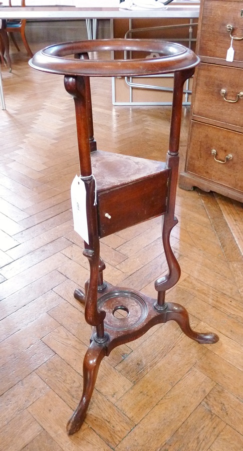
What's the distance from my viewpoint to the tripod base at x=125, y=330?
Approximately 117.4 cm.
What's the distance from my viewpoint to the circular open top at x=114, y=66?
Approximately 85.8 cm.
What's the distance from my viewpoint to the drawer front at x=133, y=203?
Approximately 103.7 cm.
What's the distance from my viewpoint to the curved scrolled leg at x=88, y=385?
Approximately 111.1 cm.
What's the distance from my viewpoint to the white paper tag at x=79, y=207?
Approximately 99.2 cm.
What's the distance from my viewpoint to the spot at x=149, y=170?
Approximately 105.6 cm.
